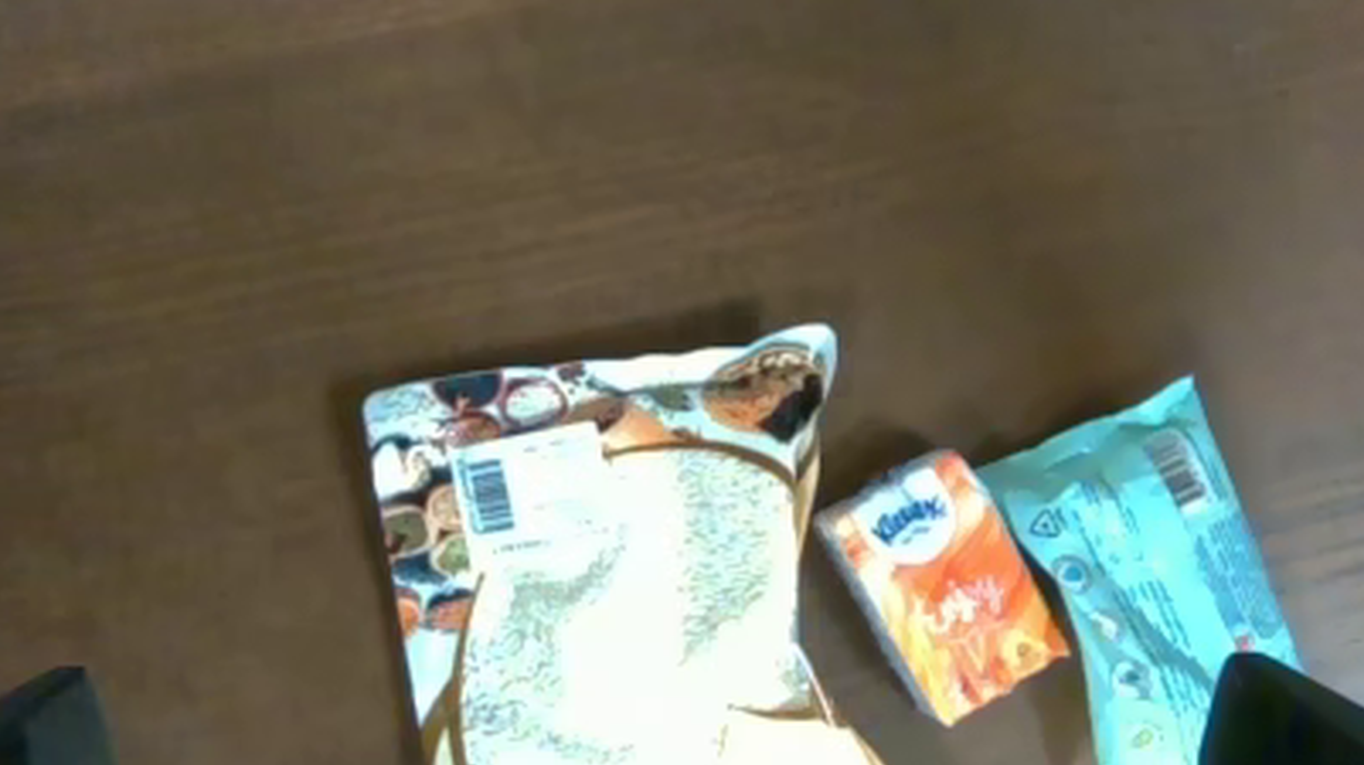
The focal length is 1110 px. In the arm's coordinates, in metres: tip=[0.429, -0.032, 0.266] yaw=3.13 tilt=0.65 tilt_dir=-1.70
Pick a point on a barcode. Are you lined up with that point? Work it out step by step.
Barcode: at (1175, 453)
Spot straight below the gripper: (584, 595)
Gap right in the image ≈ 0.192 m
Gap up in the image ≈ 0.046 m
Image right, in the arm's axes = (cos(yaw), sin(yaw)) = (cos(3.13), sin(3.13)) = (-1.000, 0.012)
Image up, in the arm's axes = (-sin(yaw), cos(yaw)) = (-0.012, -1.000)
Move = gap right × image right + gap up × image up = 0.192 × (-1.000, 0.012) + 0.046 × (-0.012, -1.000) = (-0.193, -0.044) m
Target = tip + move = (0.429, -0.032) + (-0.193, -0.044) = (0.236, -0.076) m
Length of the move = √((-0.193)² + (-0.044)²) = 0.198 m
Lined up (within 0.02 m)? 0.198 ≥ 0.02, so no
